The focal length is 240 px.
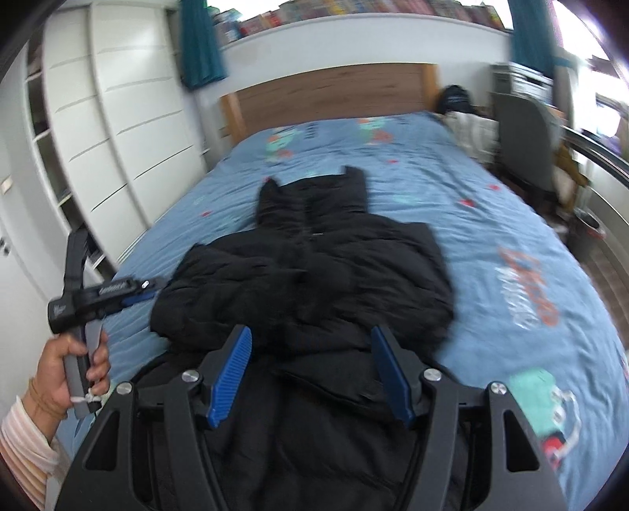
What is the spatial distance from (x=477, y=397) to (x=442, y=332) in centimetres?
24.0

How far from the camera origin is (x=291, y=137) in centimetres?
128.9

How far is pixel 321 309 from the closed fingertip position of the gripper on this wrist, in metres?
0.192

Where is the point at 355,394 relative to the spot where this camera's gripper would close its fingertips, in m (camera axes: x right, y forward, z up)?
(0.043, 0.084, -0.094)

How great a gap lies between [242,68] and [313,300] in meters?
1.850

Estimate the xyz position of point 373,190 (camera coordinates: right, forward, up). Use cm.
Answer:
(19.2, 71.1, 23.3)

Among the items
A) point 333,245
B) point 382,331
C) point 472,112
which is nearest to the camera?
point 382,331

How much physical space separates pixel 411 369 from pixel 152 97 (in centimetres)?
179.0

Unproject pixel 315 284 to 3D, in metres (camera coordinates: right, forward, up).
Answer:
(0.005, 0.341, -0.028)

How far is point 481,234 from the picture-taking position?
0.451 meters

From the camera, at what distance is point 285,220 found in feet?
1.806

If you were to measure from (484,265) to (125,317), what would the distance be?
0.847 m

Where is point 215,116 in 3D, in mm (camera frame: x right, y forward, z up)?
(-779, 1566, 1194)

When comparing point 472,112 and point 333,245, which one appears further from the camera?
point 472,112

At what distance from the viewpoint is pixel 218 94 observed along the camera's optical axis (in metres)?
1.433

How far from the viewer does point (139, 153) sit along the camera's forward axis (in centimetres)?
102.4

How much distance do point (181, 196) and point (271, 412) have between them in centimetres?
160.4

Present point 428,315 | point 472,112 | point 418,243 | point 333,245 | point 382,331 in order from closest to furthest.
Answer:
point 382,331
point 428,315
point 418,243
point 333,245
point 472,112

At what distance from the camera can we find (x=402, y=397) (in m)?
0.070

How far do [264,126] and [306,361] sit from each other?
5.723 ft

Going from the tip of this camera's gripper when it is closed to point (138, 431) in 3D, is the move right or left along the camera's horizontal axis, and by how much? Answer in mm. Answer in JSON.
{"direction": "left", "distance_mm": 58}

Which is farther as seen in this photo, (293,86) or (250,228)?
(293,86)

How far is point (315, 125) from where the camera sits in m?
1.326

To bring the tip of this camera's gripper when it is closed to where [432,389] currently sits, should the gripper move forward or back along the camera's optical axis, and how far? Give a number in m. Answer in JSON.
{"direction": "back", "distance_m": 0.063}

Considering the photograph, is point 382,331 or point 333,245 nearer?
point 382,331

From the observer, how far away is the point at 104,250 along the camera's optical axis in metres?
0.879

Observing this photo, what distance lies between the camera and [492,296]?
1.079ft
